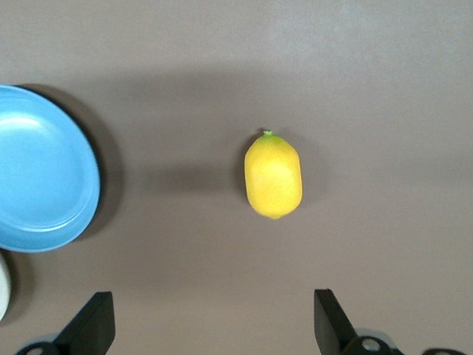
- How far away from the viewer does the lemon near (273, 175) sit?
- About 32.8 centimeters.
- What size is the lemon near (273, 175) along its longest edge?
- About 9.1 centimeters.
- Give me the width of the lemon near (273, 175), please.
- About 5.8 centimeters.
